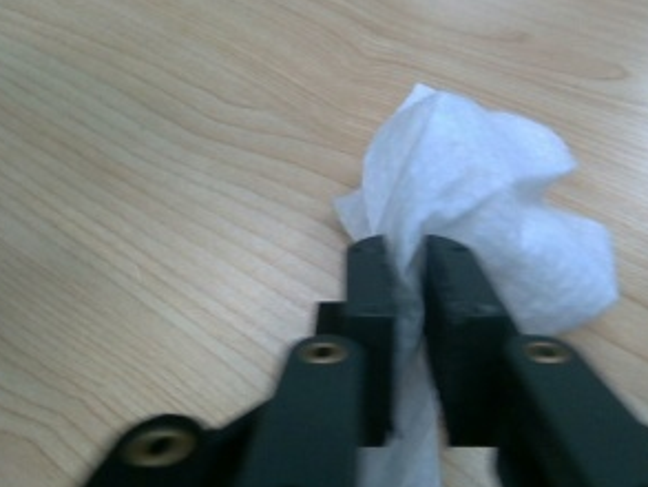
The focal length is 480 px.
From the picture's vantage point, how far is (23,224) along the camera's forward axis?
0.162m

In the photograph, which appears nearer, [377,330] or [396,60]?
[377,330]

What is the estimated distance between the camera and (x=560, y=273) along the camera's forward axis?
104 millimetres

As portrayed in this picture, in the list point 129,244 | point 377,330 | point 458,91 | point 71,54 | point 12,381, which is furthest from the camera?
point 71,54

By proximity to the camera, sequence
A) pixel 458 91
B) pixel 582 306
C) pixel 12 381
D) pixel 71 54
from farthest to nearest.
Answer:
pixel 71 54
pixel 458 91
pixel 12 381
pixel 582 306

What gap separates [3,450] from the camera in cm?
12.3

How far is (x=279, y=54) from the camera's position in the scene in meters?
0.200

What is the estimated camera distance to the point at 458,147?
0.369 feet

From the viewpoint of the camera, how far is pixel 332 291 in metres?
0.138

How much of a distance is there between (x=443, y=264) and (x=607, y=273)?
5.8 centimetres

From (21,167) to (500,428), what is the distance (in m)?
0.179

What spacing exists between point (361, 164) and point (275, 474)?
0.127 metres

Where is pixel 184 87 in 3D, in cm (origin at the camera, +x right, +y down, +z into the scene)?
(-5.4, -6.1, 19.3)

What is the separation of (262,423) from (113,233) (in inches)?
4.72

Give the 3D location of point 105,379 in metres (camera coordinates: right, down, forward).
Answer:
(-0.057, 0.036, 0.131)

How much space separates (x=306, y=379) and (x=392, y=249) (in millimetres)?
48

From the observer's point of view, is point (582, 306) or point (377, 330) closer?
point (377, 330)

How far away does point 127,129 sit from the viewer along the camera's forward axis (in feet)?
0.600

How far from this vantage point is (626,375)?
0.379 feet

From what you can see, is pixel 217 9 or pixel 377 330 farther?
pixel 217 9

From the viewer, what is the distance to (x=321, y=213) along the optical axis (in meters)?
0.153

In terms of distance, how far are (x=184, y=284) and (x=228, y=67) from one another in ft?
0.325

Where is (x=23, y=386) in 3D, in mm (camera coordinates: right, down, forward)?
(-78, 37, 132)
